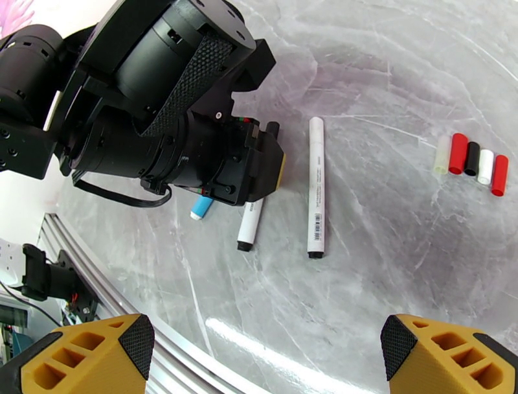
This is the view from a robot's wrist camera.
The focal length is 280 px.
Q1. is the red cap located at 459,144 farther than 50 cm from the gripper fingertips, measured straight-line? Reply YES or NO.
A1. NO.

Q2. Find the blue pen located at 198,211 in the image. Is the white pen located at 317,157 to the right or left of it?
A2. right

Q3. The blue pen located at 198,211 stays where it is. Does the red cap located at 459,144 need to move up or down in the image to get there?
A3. down

